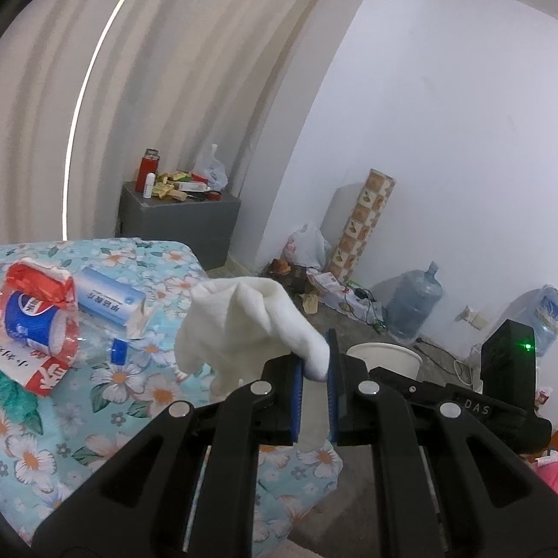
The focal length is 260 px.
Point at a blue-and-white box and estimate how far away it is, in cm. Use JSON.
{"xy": [108, 301], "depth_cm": 27.8}
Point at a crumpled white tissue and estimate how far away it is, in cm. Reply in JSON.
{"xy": [244, 326], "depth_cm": 9.8}
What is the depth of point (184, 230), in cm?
104.5
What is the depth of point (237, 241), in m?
1.505
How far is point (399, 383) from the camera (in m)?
0.180
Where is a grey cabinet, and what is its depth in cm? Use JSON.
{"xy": [177, 223], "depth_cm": 98.5}
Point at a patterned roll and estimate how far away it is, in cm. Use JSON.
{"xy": [362, 228], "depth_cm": 149.4}
